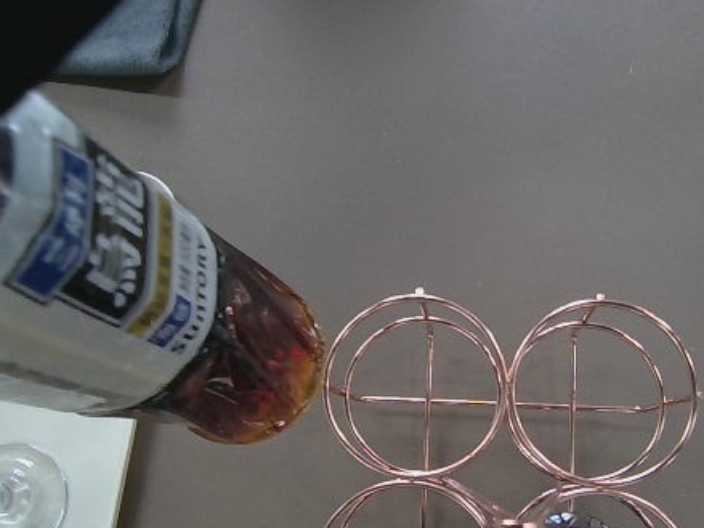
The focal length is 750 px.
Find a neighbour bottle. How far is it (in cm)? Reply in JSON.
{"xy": [77, 292], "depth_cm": 15.2}
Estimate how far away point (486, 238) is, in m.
0.496
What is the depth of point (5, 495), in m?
0.454
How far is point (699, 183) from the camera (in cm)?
50.2
